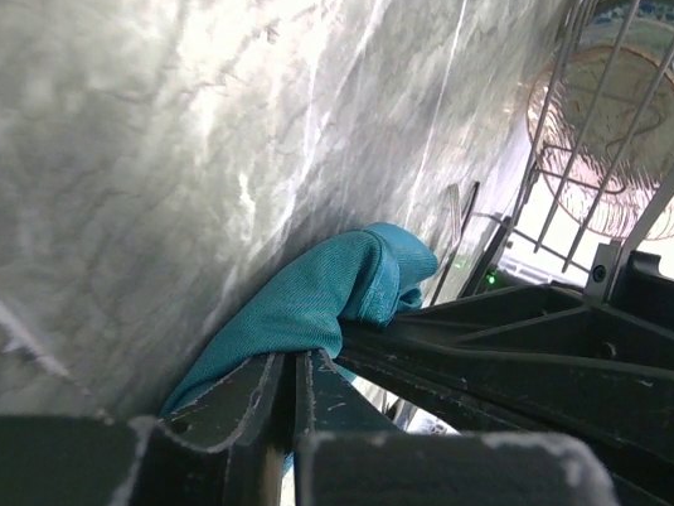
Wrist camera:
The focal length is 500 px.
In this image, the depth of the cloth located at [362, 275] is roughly 14.1 cm.
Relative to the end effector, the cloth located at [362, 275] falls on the right.
